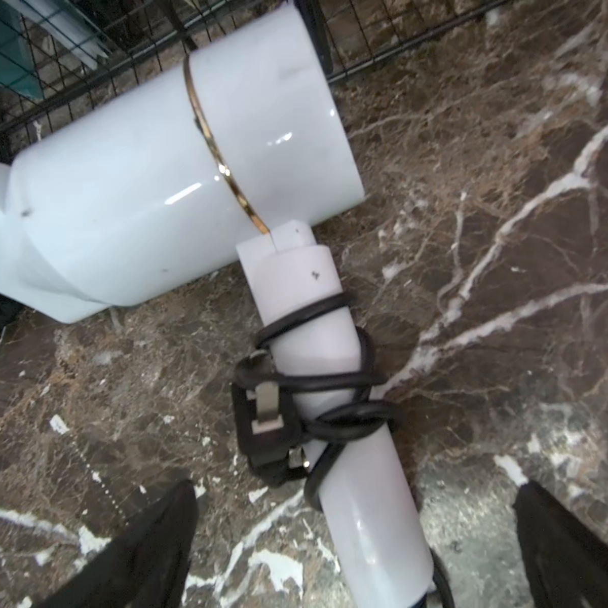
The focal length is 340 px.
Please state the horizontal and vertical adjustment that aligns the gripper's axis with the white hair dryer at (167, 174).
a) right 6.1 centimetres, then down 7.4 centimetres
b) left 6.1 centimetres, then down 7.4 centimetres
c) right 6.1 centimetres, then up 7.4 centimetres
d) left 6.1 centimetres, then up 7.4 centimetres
d
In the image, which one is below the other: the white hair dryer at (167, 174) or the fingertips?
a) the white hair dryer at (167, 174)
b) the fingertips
b
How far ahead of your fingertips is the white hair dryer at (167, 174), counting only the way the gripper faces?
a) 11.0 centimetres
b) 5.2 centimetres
b
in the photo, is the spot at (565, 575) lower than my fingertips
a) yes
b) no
a
